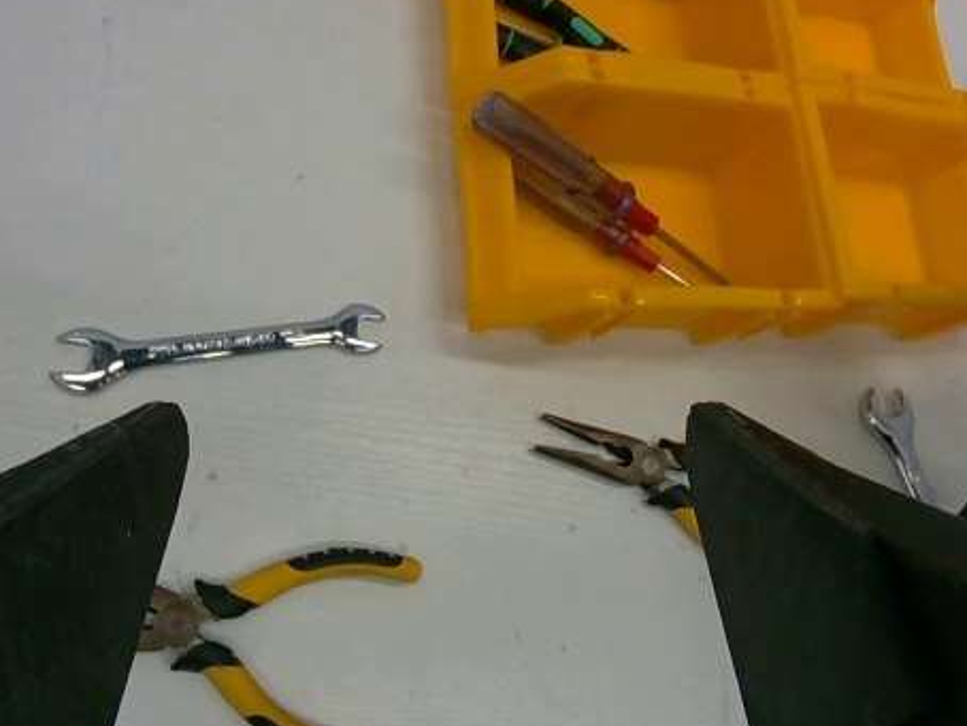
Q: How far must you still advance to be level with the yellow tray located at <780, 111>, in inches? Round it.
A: It's 11 in.
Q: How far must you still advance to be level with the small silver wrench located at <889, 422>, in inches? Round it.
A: It's 7 in.
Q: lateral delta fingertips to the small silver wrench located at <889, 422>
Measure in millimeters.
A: For the small silver wrench located at <889, 422>: 253 mm right.
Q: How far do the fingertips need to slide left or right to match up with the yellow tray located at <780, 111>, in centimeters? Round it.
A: Something like 17 cm right.
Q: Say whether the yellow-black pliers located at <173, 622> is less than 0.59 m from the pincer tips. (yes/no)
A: Yes
